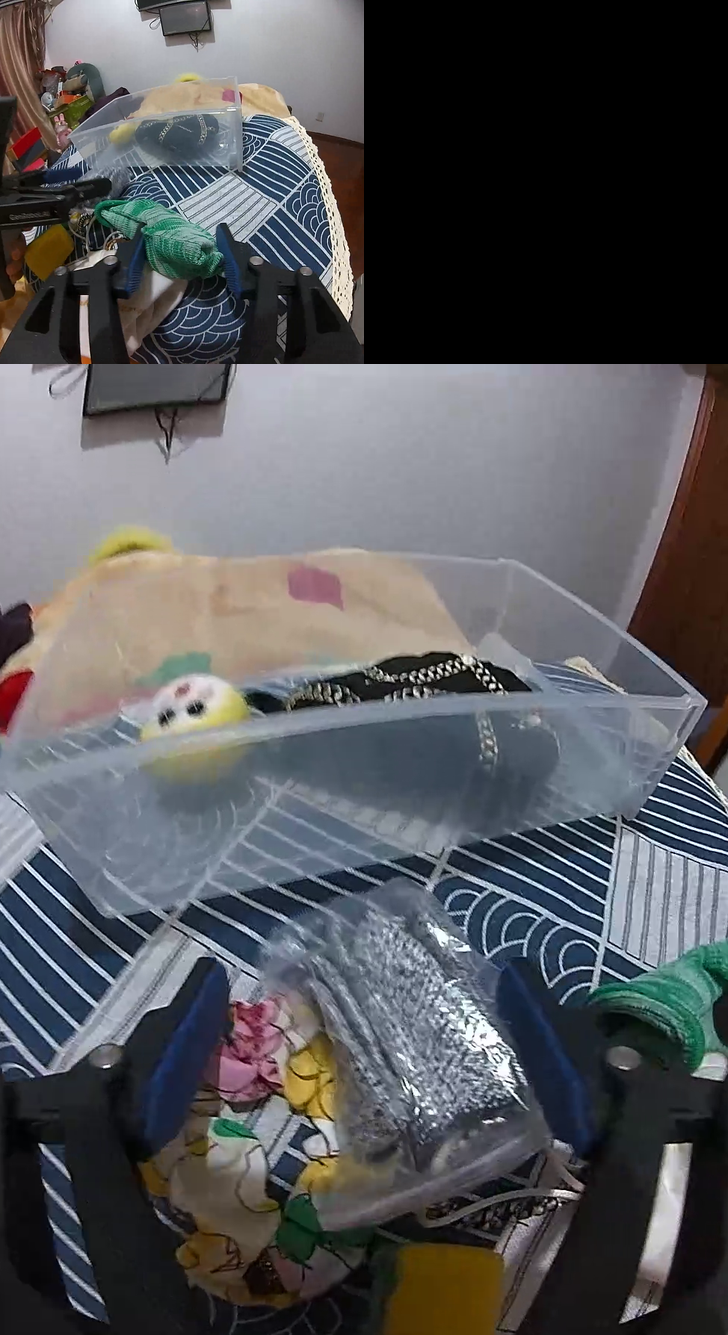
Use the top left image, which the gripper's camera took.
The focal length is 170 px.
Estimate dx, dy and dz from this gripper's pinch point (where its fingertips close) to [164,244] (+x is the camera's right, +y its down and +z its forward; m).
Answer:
(-0.011, -0.004, -0.035)

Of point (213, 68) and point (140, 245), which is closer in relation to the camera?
point (140, 245)

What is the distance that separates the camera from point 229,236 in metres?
0.097

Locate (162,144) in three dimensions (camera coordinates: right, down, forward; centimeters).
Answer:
(-2.2, -4.2, 19.4)

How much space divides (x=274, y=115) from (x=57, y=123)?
1.217 metres

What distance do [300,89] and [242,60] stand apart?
1.868 feet

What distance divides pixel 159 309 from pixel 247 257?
65mm

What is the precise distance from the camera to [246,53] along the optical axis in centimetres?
103.9

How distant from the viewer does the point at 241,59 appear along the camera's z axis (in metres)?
1.094

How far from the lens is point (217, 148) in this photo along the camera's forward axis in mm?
176

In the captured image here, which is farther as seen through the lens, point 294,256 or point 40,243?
point 40,243

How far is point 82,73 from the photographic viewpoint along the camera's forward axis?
127.2cm

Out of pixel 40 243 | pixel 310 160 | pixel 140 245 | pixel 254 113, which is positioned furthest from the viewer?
pixel 254 113

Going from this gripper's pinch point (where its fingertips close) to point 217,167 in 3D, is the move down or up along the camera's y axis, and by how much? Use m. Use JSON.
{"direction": "up", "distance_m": 0.056}

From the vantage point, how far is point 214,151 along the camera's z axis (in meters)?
0.180

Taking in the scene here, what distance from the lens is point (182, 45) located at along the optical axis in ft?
3.651

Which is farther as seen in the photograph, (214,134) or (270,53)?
(270,53)

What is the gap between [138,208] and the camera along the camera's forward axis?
0.409ft

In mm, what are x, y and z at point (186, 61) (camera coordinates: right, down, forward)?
(35, -1025, 1210)

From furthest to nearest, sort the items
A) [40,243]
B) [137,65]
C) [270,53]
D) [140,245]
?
1. [137,65]
2. [270,53]
3. [40,243]
4. [140,245]

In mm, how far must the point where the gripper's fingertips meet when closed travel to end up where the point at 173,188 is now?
70

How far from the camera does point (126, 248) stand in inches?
3.37

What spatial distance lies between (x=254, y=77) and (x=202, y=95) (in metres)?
1.276

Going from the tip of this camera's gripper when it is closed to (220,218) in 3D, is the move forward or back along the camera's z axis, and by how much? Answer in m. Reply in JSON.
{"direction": "forward", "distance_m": 0.022}

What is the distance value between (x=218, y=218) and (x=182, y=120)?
0.098m

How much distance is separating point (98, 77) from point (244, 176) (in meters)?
1.806

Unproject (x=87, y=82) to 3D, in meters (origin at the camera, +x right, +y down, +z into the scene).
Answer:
(-0.925, -0.991, 1.316)
